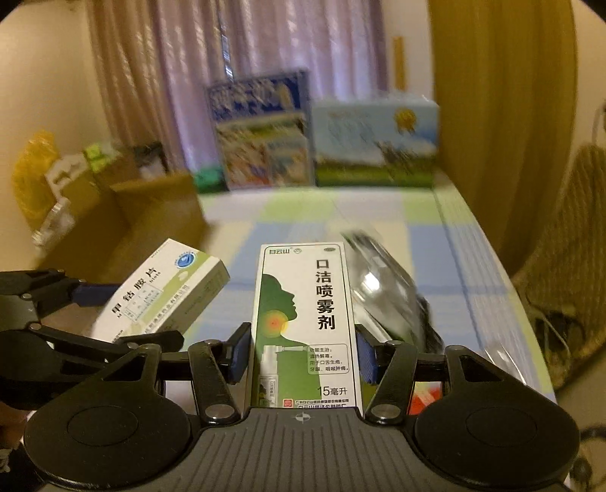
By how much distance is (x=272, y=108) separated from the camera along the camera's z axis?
1.751ft

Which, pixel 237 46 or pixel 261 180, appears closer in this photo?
pixel 261 180

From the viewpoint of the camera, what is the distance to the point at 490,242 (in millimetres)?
791

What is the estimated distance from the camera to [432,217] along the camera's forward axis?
501mm

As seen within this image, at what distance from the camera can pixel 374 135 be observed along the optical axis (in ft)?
1.755

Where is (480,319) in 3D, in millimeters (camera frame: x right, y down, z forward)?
(231, 76, 311)

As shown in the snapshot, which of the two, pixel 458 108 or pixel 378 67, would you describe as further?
pixel 378 67

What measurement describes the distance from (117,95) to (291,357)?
2.119 metres

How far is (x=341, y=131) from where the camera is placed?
21.49 inches

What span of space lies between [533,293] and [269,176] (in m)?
0.832

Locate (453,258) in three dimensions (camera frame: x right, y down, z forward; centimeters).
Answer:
(24.0, -0.5, 40.6)

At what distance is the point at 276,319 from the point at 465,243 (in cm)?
42.0

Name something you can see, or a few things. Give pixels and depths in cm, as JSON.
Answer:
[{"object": "checked tablecloth", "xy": [264, 211], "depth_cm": 58.3}, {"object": "shiny foil packet", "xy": [386, 291], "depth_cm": 30.0}]

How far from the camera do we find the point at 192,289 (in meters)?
0.191

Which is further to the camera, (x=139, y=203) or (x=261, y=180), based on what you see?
(x=261, y=180)

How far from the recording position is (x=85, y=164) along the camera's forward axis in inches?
47.20

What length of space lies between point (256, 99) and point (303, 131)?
12.3cm

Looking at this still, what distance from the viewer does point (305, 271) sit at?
15.6cm
